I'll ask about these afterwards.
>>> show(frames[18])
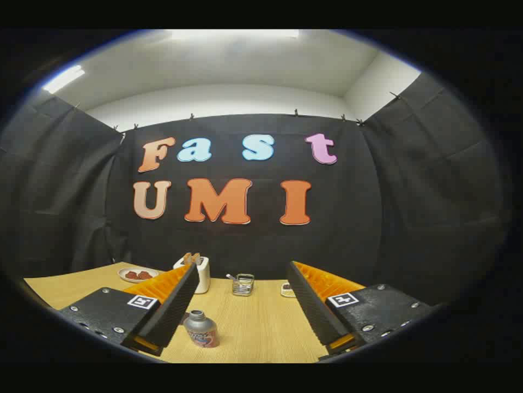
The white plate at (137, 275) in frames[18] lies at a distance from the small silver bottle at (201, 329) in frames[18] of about 64 cm.
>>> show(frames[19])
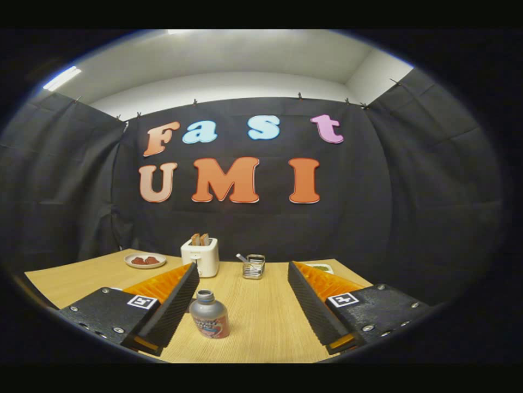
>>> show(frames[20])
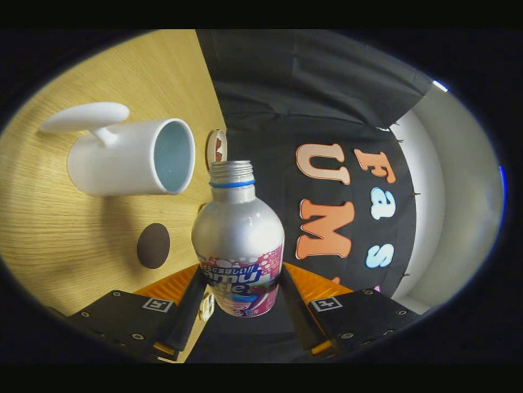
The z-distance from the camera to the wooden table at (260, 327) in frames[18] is 39 cm.
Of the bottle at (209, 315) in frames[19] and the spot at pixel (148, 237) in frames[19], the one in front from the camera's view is the bottle at (209, 315) in frames[19].
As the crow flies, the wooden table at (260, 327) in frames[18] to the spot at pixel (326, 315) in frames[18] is 50 cm.
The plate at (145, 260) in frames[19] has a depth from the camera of 66 cm.
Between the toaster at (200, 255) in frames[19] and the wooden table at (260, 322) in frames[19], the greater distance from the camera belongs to the toaster.
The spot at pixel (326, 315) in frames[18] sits 7 cm from the camera.
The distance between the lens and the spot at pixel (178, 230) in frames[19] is 91 cm.
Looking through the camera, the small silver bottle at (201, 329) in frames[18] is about 25 cm away.
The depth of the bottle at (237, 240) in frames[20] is 10 cm.
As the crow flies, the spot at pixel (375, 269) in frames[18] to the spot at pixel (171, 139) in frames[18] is 162 cm.
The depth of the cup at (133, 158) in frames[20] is 9 cm.
